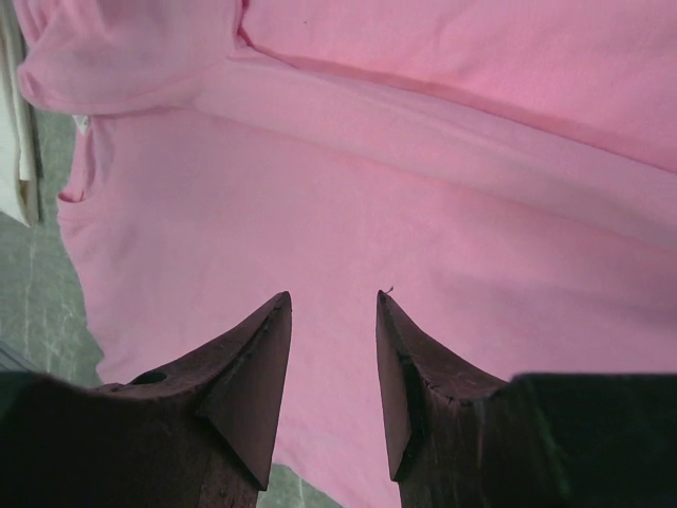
depth of the surface at (304, 482)
A. 0.31 metres B. 0.51 metres
Answer: A
Please identify which of the surface at (264, 341) and the surface at (242, 266) is nearest the camera.
A. the surface at (242, 266) B. the surface at (264, 341)
Answer: B
Distance of the surface at (592, 450) from the lens, in metres? Round it.
Answer: 0.03 metres
Could you estimate how much farther the surface at (289, 285) is from the camera than the surface at (565, 402)?
A. 0.24 metres B. 0.44 metres
Answer: A
distance camera the surface at (300, 242)
A. 0.06 metres B. 0.26 metres C. 0.12 metres
Answer: B
Between the surface at (304, 482) and the surface at (242, 266), what's the distance?
A. 0.17 metres B. 0.32 metres C. 0.09 metres
Answer: A
What is the Euclidean distance between the surface at (300, 242) and the surface at (565, 402)?
A. 0.06 metres B. 0.12 metres C. 0.23 metres
Answer: C
